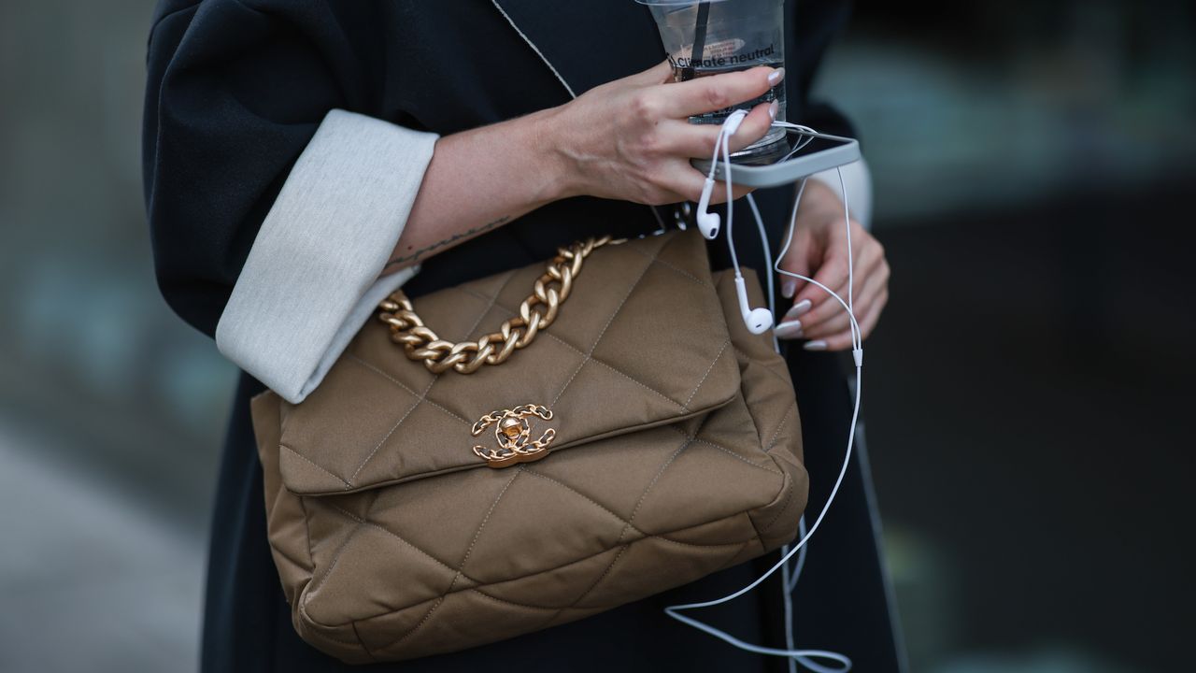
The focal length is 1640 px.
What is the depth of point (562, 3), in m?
0.967
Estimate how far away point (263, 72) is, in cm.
95.4
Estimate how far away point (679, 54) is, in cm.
87.6
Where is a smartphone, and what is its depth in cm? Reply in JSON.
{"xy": [787, 160], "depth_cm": 88.1}
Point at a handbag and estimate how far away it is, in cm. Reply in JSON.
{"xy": [530, 455], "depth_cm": 91.3}
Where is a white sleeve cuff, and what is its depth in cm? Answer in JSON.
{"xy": [324, 251], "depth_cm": 93.5}
